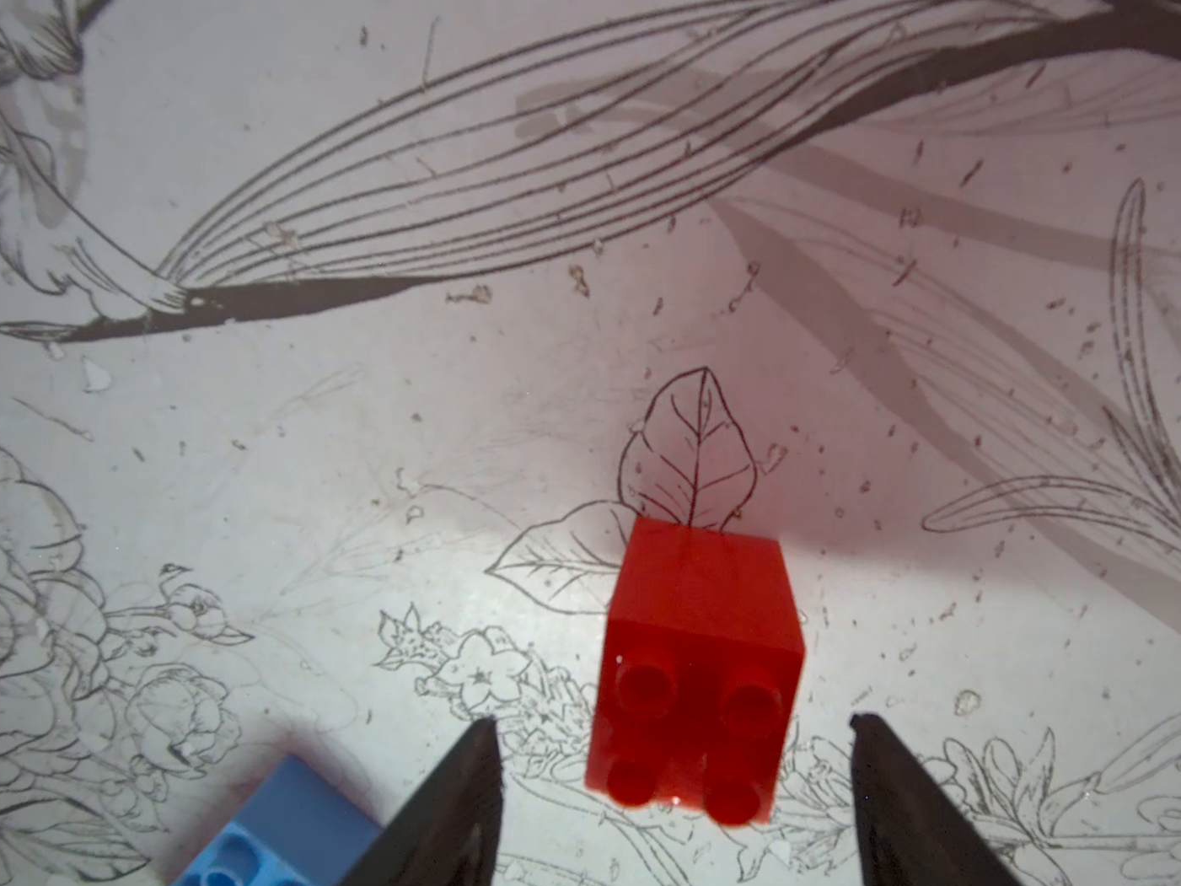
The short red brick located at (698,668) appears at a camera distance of nine centimetres.
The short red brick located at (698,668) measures three centimetres across.
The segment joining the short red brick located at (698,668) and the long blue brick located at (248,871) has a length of twelve centimetres.
